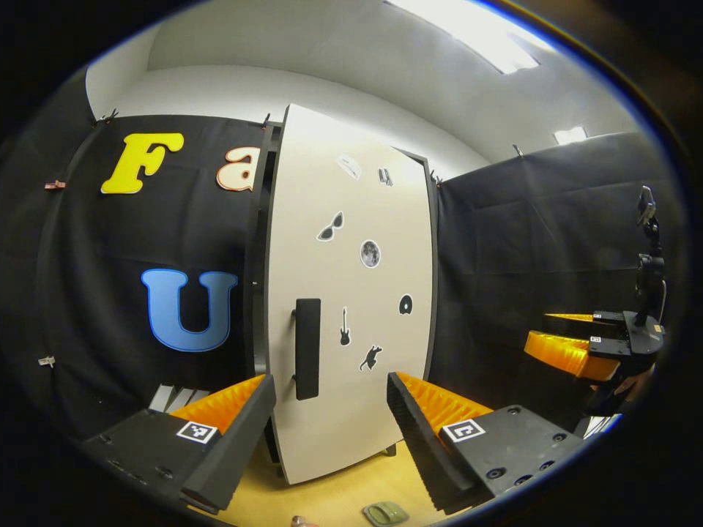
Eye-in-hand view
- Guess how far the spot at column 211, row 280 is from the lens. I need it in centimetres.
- 67.0 centimetres
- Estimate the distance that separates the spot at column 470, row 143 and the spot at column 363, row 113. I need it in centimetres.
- 138.4 centimetres
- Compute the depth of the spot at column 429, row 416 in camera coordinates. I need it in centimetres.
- 9.1 centimetres
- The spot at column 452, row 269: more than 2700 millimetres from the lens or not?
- no
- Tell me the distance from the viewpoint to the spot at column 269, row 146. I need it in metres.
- 0.380 metres
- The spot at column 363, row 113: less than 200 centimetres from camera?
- yes
